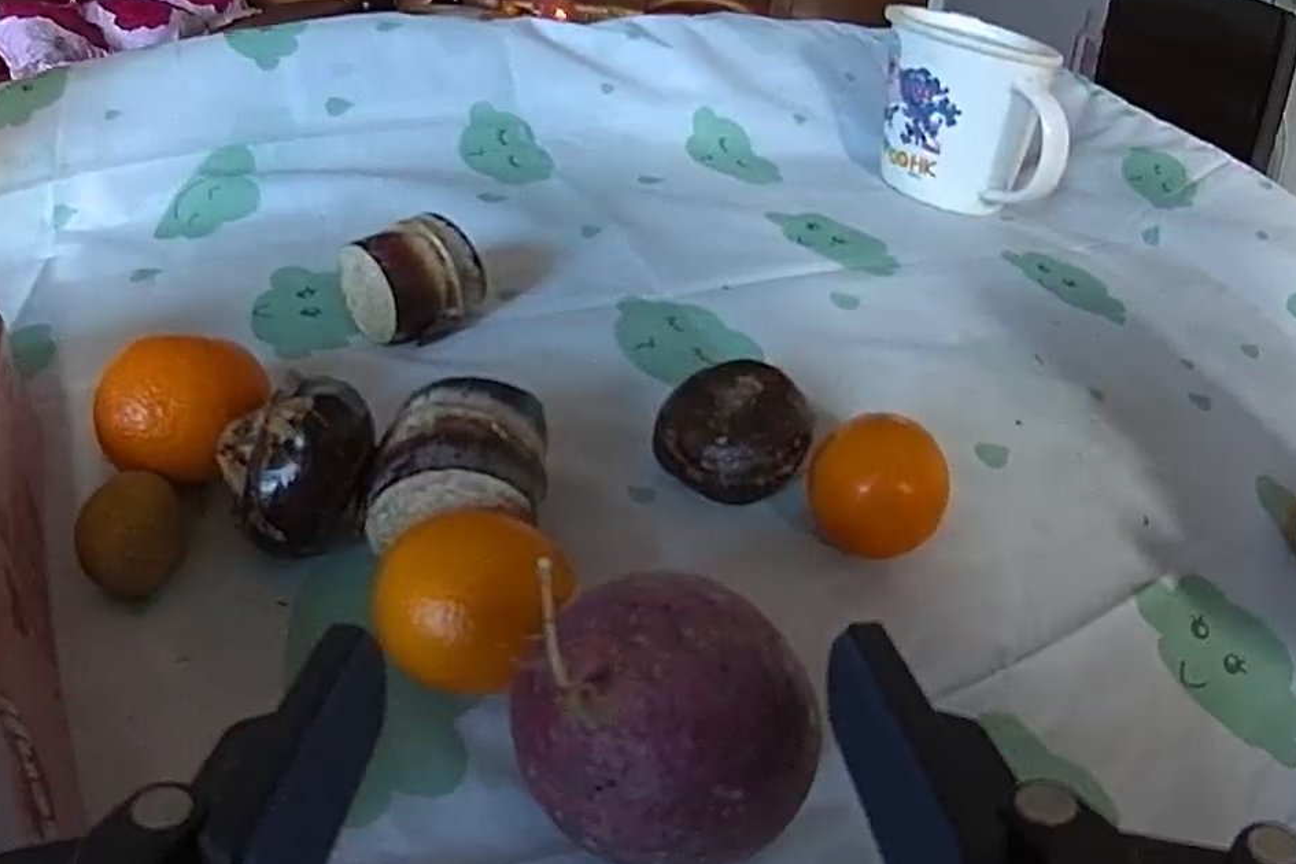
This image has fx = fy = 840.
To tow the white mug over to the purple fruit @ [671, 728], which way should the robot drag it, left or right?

Left

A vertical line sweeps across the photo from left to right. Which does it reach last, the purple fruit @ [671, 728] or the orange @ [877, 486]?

The orange

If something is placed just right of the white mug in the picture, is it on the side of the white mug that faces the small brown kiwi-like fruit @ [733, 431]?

No

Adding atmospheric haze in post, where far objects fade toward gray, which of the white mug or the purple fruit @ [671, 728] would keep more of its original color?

The purple fruit

